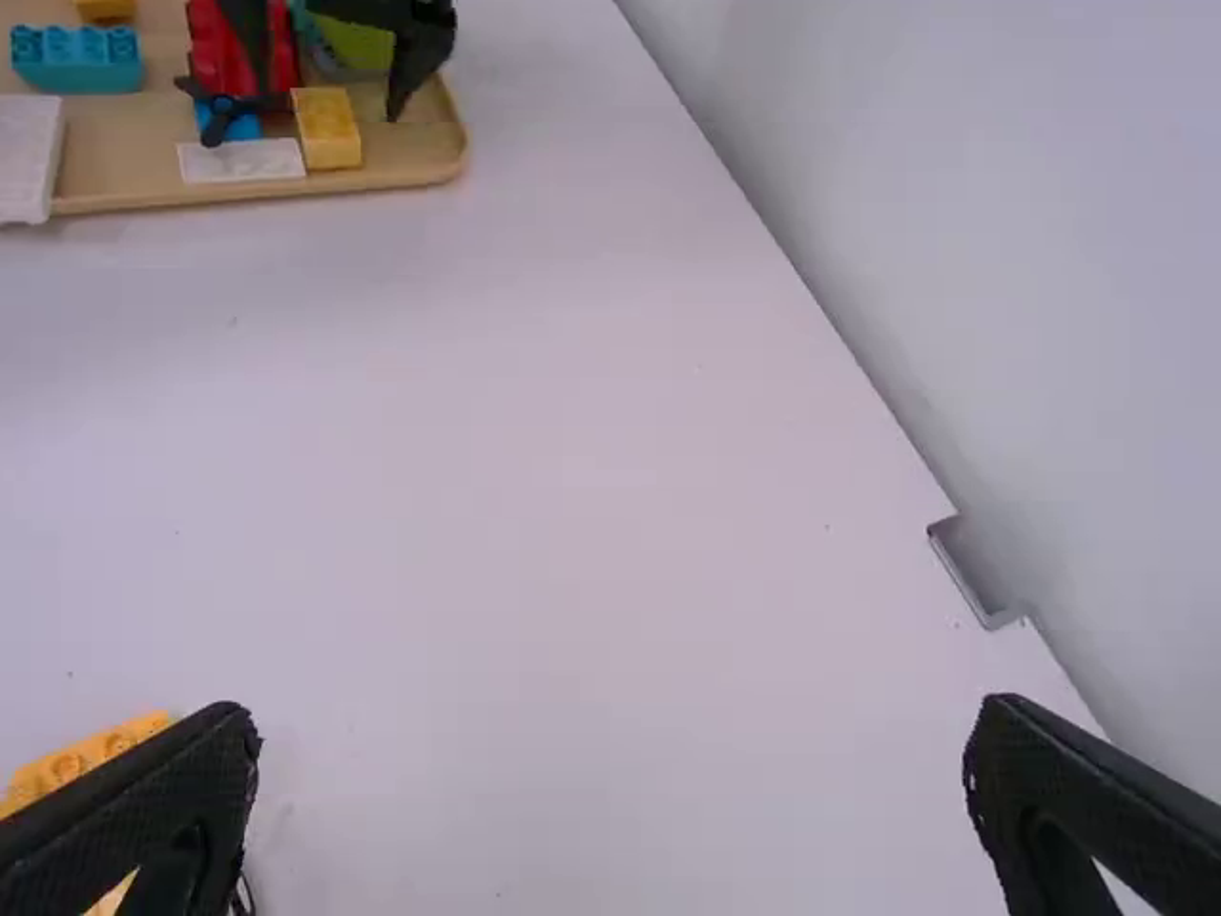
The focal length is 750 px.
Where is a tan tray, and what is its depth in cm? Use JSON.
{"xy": [121, 138], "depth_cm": 42.4}
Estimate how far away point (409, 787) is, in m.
0.299
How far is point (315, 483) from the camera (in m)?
0.354
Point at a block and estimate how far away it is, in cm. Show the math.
Pixel: (329, 128)
Endpoints: (301, 132), (355, 121)
Size in the image = sqrt((355 - 301)**2 + (132 - 121)**2) = 55 px
True size ~ 3.2 cm
Distance = focal length * true size / size in the image = 750 * 3.2 / 55 = 43.6 cm
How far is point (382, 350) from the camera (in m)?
0.399
